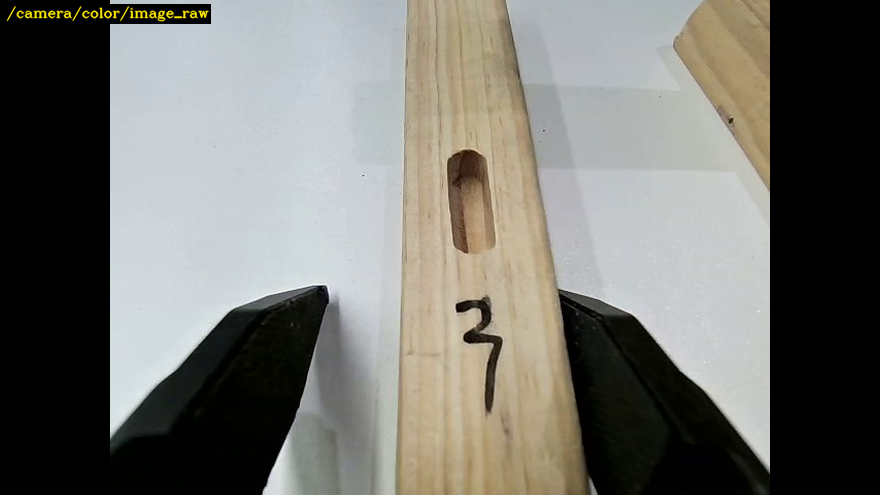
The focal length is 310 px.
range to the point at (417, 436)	6.6 centimetres
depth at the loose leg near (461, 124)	9.5 centimetres
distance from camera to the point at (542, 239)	8.1 centimetres
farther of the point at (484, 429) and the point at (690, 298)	the point at (690, 298)
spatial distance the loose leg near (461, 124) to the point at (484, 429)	8.3 centimetres
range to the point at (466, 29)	10.7 centimetres
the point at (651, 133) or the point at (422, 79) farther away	the point at (651, 133)
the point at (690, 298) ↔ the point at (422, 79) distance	11.2 centimetres
